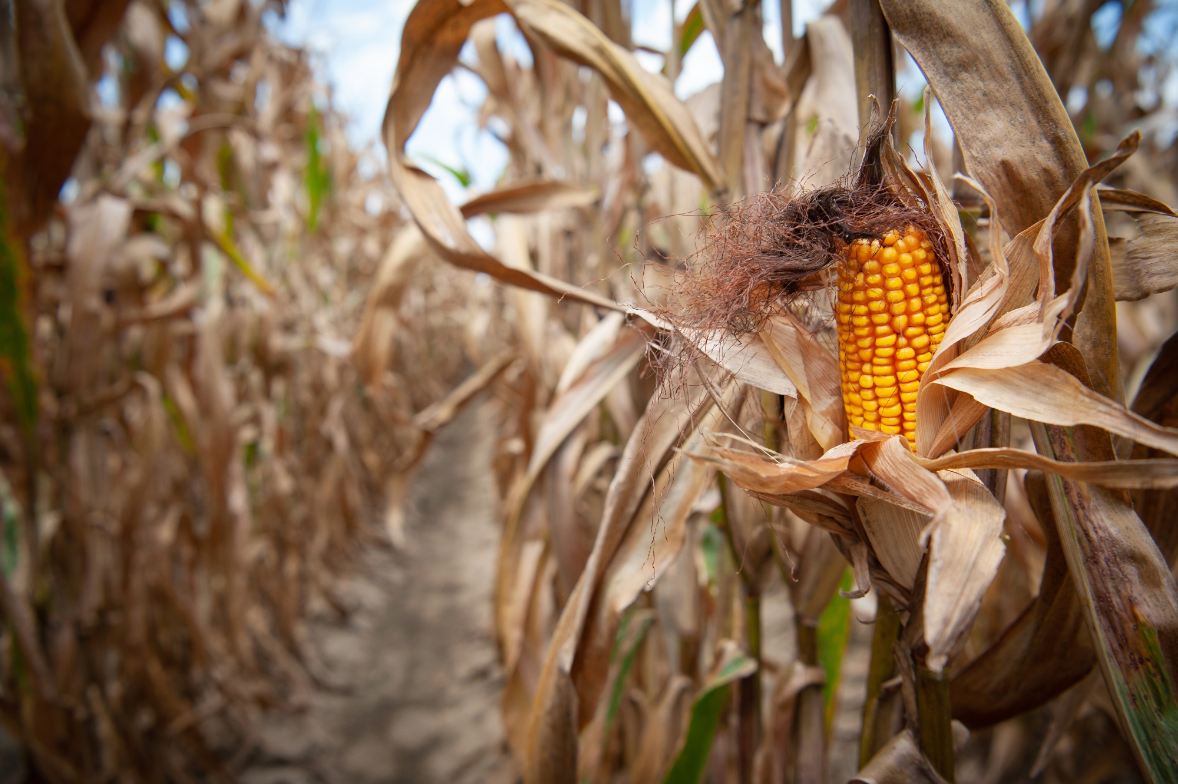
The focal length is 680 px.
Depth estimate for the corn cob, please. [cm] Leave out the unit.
27.6

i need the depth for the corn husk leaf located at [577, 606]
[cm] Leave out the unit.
37.3

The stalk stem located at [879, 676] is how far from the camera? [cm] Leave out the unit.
35.0

